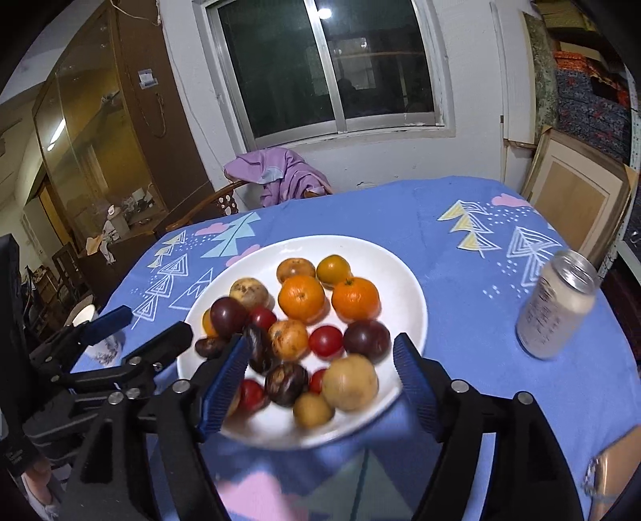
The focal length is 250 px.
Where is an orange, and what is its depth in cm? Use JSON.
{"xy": [301, 297], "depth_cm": 22.9}
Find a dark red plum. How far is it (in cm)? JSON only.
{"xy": [228, 316], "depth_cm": 21.2}
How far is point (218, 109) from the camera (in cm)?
103.0
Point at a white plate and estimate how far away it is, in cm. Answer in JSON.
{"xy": [384, 260], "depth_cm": 27.0}
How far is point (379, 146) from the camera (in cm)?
110.5
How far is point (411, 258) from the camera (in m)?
0.30
